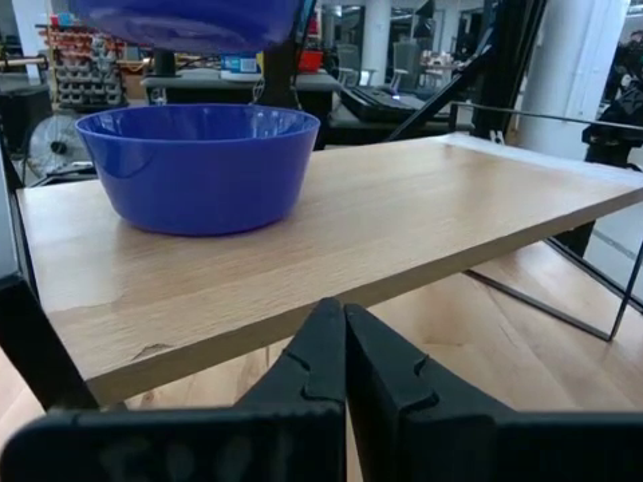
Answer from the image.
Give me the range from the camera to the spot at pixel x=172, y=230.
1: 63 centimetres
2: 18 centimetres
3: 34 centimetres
2
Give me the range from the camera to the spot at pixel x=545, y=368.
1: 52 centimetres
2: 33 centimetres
2
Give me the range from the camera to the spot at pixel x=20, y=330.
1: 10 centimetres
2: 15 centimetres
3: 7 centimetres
1
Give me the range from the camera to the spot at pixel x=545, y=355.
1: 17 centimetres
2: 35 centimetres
2
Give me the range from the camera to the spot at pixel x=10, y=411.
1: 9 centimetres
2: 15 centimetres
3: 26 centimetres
3
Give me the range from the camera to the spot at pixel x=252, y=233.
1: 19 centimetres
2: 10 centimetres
1
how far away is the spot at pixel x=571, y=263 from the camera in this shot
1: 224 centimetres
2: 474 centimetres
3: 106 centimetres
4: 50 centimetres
4
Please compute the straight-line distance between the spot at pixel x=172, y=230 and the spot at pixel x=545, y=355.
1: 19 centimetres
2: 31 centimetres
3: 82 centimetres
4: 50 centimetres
2
